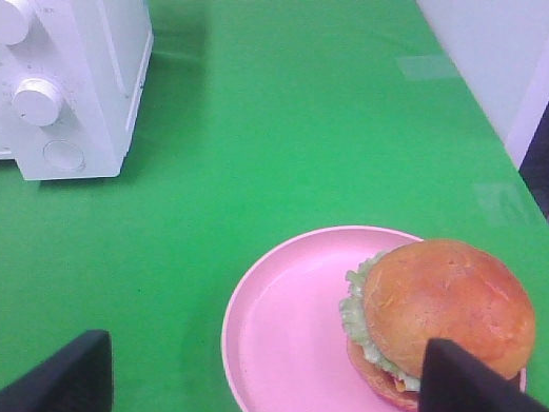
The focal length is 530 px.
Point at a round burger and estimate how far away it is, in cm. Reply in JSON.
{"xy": [439, 317], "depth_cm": 31.0}
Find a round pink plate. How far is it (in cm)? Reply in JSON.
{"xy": [282, 364], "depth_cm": 39.1}
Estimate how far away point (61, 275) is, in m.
0.454
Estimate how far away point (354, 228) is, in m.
0.444
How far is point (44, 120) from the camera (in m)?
0.444
